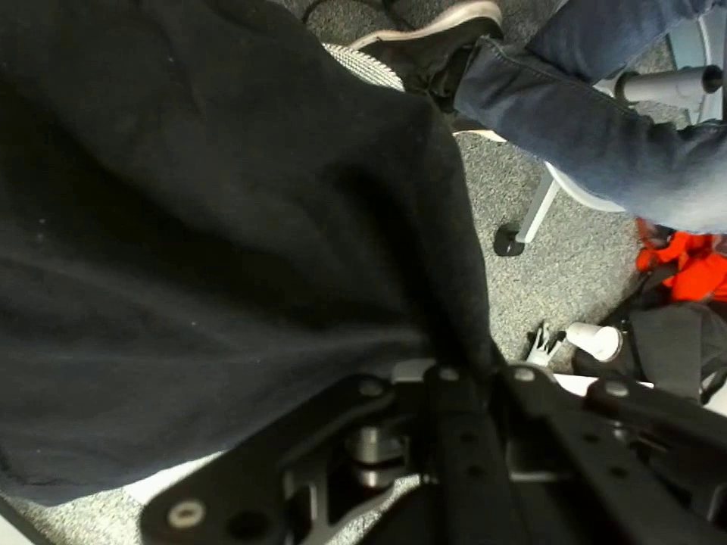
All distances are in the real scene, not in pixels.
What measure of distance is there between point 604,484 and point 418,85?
884 mm

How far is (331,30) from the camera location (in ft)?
3.511

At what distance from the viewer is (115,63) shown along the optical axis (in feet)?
0.581

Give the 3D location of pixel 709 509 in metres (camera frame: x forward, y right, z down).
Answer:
(0.105, 0.065, 0.045)

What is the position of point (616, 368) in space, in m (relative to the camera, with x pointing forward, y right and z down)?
(1.471, 0.664, 0.252)

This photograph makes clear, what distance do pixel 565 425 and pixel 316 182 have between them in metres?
0.106

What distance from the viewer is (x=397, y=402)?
124 mm

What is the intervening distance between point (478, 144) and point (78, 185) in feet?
3.965

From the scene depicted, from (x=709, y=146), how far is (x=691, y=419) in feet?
2.053

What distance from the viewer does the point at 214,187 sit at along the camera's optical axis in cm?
17.7

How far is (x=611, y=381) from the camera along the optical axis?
12.4cm

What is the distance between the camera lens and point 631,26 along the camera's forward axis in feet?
2.283

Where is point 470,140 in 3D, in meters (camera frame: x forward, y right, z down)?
(1.290, 0.247, -0.306)

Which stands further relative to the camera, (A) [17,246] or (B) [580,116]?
(B) [580,116]

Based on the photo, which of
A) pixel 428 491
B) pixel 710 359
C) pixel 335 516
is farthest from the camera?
pixel 710 359

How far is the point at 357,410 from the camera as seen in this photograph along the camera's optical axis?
112 millimetres

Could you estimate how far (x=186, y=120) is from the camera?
17.6 cm

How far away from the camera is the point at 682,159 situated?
0.637 meters

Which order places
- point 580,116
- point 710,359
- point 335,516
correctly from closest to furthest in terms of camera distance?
point 335,516 → point 580,116 → point 710,359

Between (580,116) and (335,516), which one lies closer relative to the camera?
(335,516)

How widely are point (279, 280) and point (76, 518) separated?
3.413 ft

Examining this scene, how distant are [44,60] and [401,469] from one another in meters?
0.166

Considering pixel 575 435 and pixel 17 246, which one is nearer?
pixel 575 435
